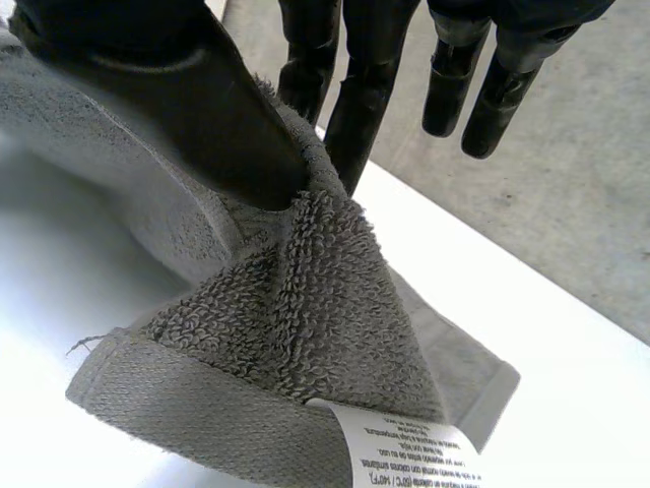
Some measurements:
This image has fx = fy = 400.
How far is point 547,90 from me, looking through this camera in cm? 59.2
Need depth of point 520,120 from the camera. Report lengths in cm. 62.1
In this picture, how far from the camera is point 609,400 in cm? 44.5
